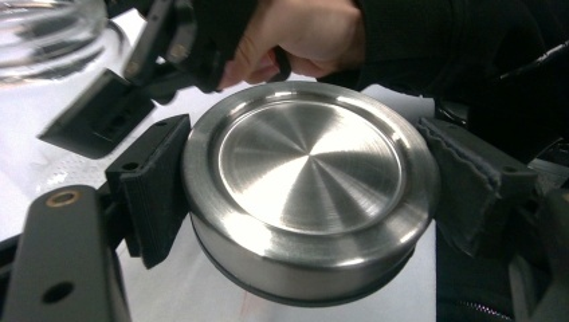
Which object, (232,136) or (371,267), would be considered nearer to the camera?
(371,267)

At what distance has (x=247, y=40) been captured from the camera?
5.28 inches

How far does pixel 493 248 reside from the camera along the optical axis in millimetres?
74

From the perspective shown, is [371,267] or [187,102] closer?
[371,267]

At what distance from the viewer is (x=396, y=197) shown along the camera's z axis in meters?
0.080

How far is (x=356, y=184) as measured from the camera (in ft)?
0.274

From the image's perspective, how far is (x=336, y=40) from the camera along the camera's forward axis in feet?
0.556

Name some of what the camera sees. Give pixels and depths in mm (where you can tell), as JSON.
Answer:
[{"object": "round brushed-steel lid", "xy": [309, 187], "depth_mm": 82}, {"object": "jar", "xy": [46, 34]}]

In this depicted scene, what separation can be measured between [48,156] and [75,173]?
0.035 m

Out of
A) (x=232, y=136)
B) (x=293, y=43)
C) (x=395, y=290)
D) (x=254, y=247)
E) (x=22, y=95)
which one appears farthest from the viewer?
(x=22, y=95)

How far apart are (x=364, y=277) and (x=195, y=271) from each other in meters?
0.146

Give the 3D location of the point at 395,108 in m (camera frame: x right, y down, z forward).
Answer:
(0.123, -0.059, 0.323)

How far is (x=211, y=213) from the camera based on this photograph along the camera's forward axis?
0.243ft

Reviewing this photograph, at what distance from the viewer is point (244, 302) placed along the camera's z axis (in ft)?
0.580

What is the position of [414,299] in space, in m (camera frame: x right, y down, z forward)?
(0.083, 0.089, 0.185)

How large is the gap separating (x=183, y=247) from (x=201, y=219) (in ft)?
0.458

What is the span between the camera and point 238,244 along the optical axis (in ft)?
0.226

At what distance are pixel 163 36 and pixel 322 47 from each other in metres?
0.091
